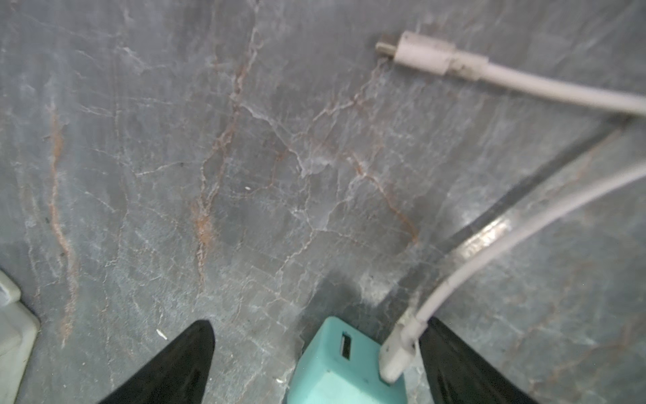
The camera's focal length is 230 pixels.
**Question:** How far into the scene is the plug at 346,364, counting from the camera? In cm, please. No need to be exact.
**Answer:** Estimated at 9 cm.

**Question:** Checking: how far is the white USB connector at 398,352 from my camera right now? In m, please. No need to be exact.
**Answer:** Close to 0.09 m.

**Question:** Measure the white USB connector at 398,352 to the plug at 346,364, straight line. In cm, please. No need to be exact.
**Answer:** I get 2 cm.

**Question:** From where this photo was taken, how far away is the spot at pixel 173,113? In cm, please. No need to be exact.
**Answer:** The camera is 11 cm from the spot at pixel 173,113.

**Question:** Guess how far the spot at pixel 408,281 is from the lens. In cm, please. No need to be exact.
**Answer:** It's roughly 10 cm from the lens.

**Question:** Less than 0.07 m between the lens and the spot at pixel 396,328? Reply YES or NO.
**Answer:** NO.

